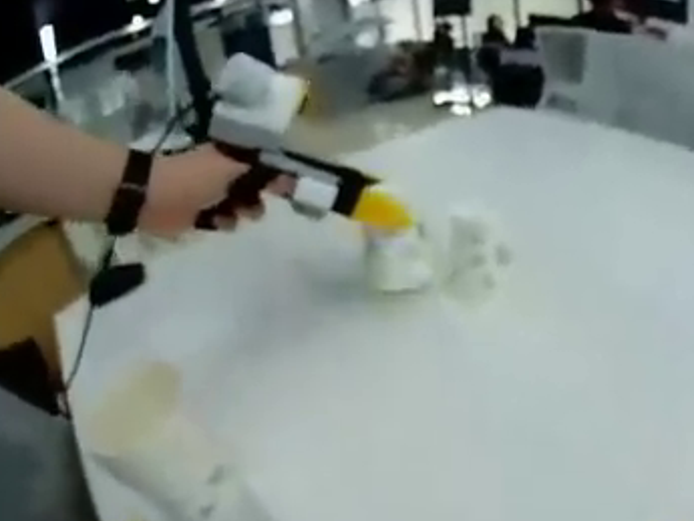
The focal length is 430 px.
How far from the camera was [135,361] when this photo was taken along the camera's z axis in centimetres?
41.8

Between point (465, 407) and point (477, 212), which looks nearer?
point (465, 407)

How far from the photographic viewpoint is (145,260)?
64.9cm

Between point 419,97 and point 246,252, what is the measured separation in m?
5.098

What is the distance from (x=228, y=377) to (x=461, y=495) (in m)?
0.230

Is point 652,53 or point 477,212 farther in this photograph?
point 652,53

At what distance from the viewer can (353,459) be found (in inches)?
10.45

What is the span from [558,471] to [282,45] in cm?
538.6

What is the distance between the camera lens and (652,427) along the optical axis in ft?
0.746

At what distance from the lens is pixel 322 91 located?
495.2 centimetres

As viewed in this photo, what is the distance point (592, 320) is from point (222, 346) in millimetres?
352

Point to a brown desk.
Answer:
[9,292]

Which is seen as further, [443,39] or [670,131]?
[443,39]

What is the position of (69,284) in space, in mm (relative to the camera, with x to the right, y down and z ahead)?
(-1296, 40, 1689)

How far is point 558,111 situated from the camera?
6.562 feet

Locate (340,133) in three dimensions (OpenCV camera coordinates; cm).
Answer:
(-8.4, -134.8, 438.6)

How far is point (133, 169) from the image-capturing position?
1.001 feet

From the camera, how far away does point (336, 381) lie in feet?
1.093
